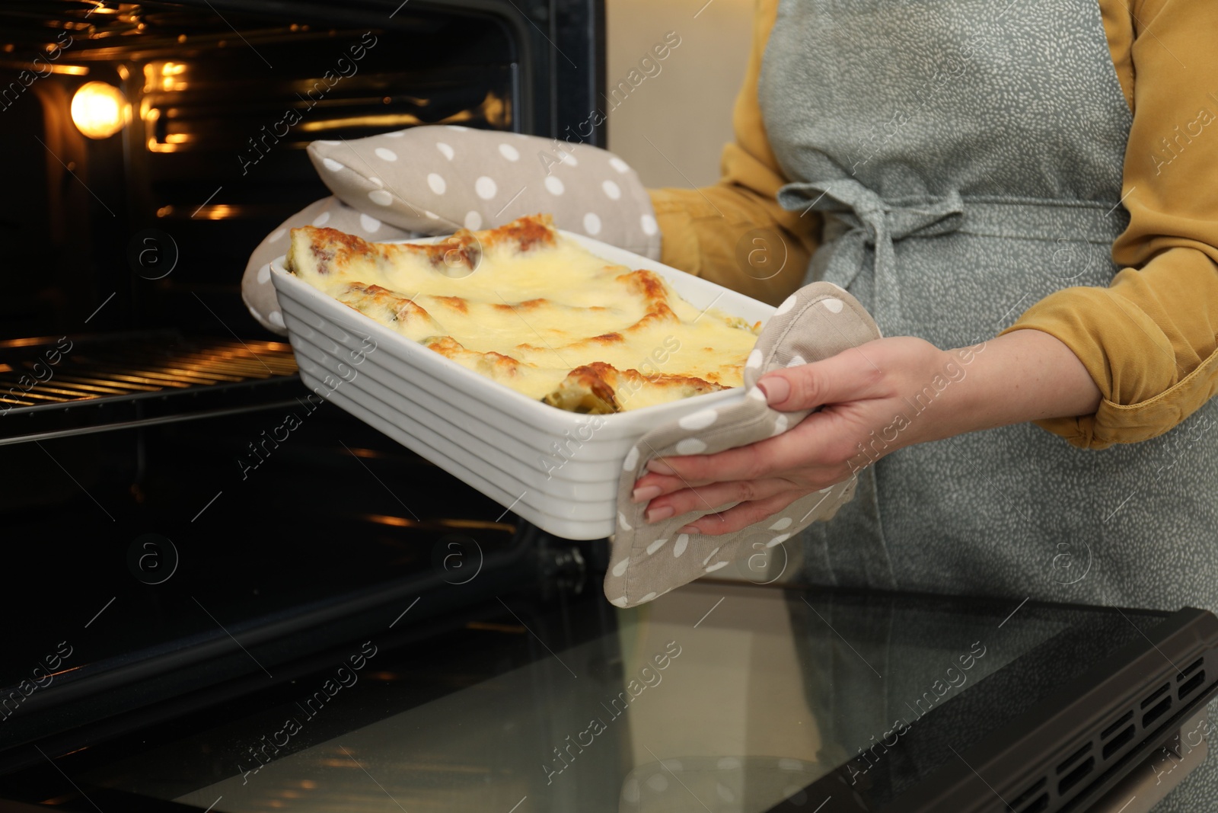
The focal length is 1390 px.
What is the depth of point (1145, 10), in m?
0.960
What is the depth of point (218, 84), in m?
1.078
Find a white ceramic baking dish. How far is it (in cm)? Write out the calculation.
Position in the image: (487, 411)
Endpoints: (298, 363), (740, 396)
Apparent size = √((740 - 298)² + (396 - 363)²) = 443 px
Real size ≈ 24.0 cm
Distance from the camera = focal length × real size / apparent size = 1390 × 24.0 / 443 = 75.3 cm
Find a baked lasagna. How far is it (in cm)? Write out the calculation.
Position in the image: (535, 313)
Endpoints: (290, 251), (743, 368)
Apparent size = √((743 - 290)² + (368 - 251)²) = 468 px
Real size ≈ 28.4 cm
Distance from the camera = focal length × real size / apparent size = 1390 × 28.4 / 468 = 84.4 cm
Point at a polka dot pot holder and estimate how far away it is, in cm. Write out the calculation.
Position in the image: (460, 195)
Endpoints: (267, 235), (636, 177)
Apparent size = √((636 - 267)² + (235 - 177)²) = 374 px
Real size ≈ 25.4 cm
Distance from the camera = focal length × real size / apparent size = 1390 × 25.4 / 374 = 94.4 cm
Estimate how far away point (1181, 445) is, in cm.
102.7
